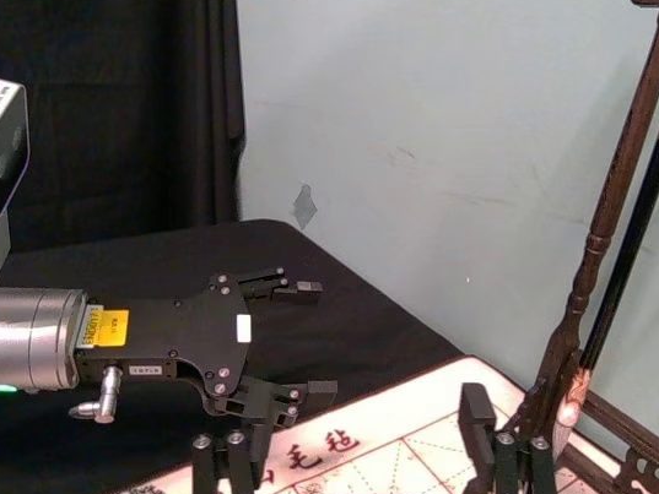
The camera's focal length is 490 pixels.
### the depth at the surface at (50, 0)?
72.1 centimetres.

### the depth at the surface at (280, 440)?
38.8 centimetres.

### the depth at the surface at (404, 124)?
54.5 centimetres.

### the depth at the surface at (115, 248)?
69.2 centimetres.

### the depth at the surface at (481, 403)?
15.0 centimetres.

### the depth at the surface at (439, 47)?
48.4 centimetres.

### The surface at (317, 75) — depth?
67.4 centimetres.

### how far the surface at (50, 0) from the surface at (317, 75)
41.7 centimetres.

